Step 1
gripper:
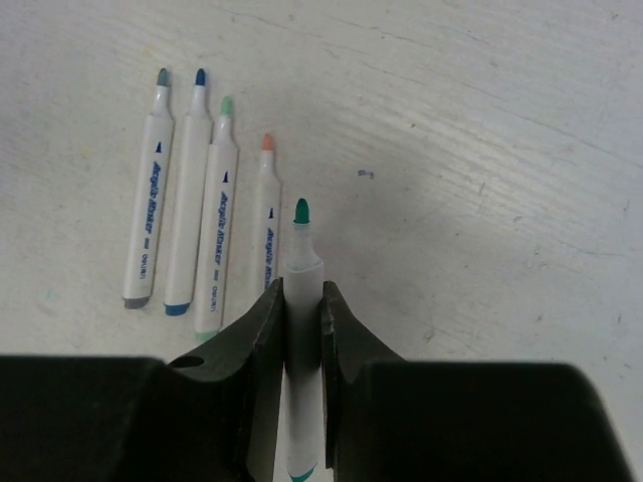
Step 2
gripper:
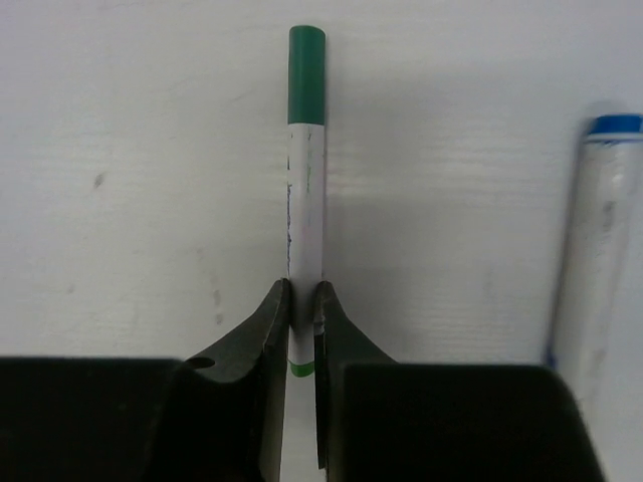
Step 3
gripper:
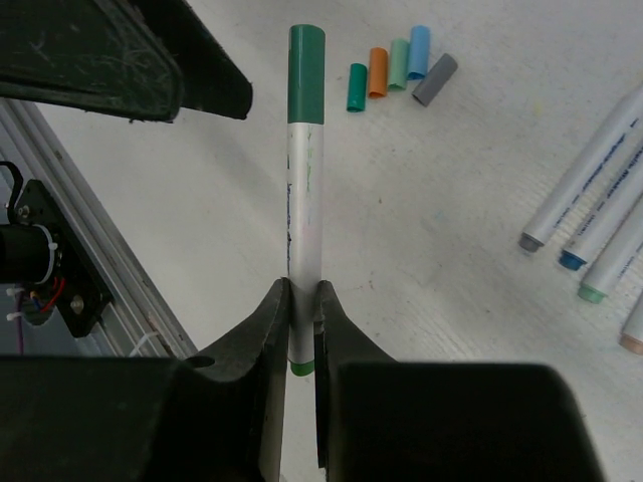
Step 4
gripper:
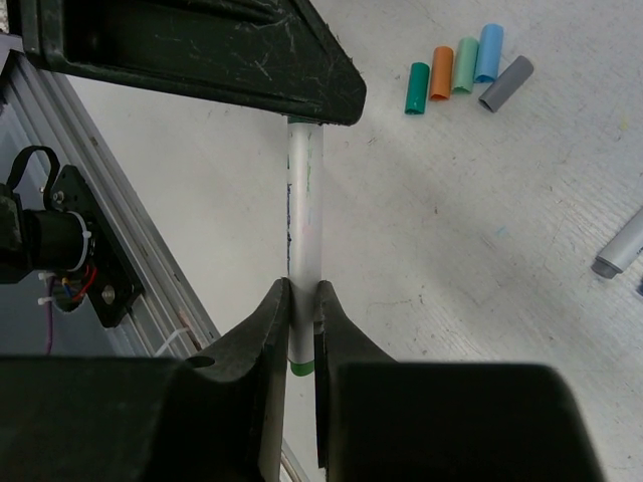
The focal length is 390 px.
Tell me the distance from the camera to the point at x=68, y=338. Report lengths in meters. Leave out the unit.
0.464
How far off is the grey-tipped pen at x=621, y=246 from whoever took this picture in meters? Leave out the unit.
0.193
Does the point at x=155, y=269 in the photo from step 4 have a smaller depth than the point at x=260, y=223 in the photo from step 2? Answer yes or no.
No
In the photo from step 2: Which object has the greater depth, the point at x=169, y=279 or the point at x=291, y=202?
point at x=169, y=279
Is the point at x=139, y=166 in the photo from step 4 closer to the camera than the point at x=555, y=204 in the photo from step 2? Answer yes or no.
No
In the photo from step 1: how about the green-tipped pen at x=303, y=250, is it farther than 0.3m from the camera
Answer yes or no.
No
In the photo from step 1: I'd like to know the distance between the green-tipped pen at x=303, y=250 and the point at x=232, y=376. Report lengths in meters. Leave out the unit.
0.081
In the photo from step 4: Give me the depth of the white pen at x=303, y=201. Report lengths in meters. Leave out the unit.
0.134
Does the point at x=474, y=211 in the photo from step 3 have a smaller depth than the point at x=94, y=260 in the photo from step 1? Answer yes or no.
No
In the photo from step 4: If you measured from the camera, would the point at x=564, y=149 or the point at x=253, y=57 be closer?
point at x=253, y=57
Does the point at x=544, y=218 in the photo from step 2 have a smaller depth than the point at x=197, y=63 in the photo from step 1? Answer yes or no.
Yes
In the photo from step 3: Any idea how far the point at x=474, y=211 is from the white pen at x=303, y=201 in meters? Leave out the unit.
0.142
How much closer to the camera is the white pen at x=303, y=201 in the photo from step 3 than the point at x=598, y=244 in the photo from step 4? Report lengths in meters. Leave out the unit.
0.072
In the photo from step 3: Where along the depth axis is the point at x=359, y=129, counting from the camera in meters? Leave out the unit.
0.273
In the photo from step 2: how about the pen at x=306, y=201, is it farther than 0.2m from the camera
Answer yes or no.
No
